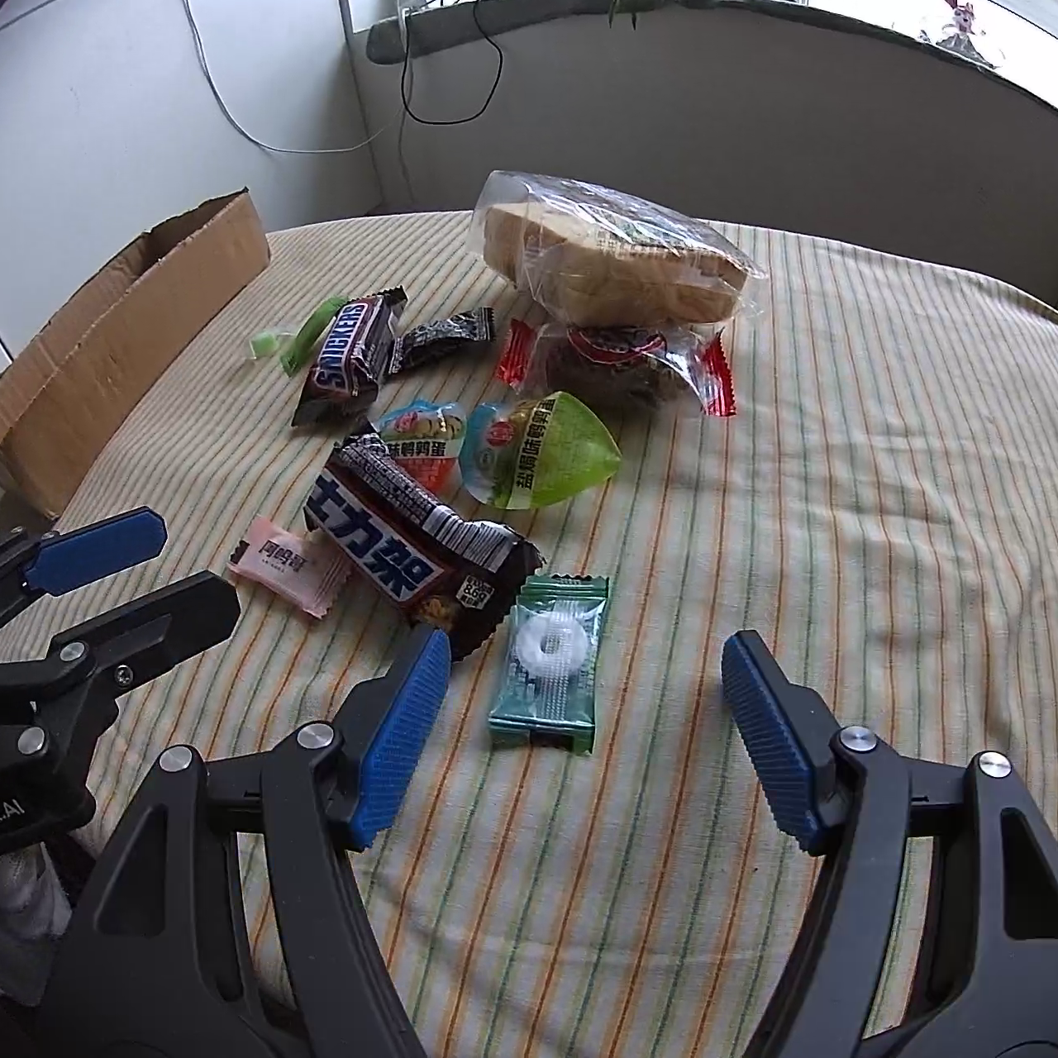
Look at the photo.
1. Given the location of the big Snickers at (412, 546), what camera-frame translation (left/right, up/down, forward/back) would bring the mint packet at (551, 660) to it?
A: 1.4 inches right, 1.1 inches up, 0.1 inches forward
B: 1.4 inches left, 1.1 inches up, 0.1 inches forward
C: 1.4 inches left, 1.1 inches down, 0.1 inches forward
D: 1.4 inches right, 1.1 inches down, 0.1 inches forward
B: 1.4 inches left, 1.1 inches up, 0.1 inches forward
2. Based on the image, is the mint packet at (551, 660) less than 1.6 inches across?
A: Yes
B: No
A: Yes
